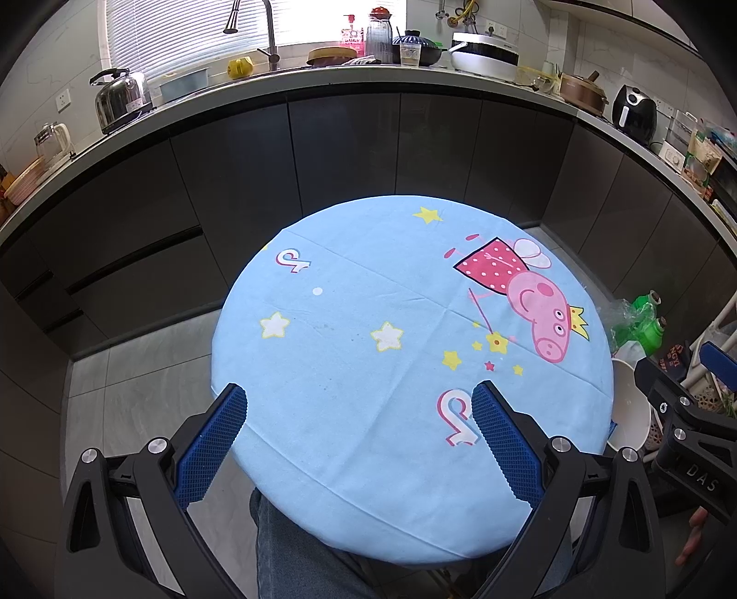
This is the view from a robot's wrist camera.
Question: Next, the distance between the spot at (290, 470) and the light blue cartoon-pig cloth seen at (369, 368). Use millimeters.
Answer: ~135 mm.

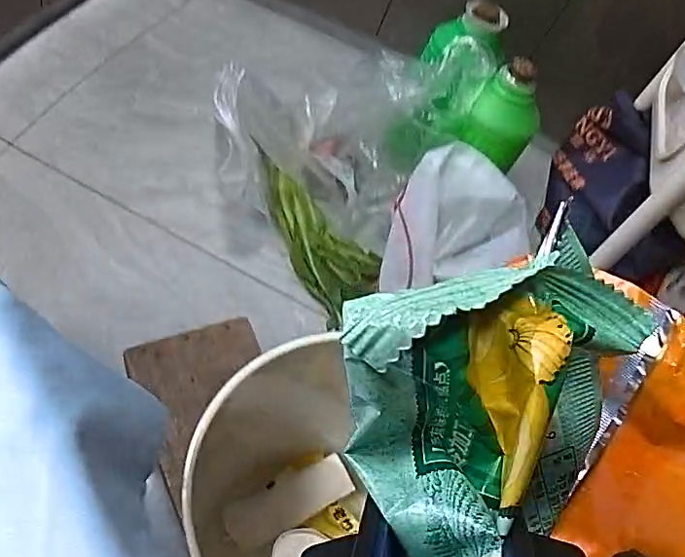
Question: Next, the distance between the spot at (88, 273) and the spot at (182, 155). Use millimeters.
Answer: ~274 mm.

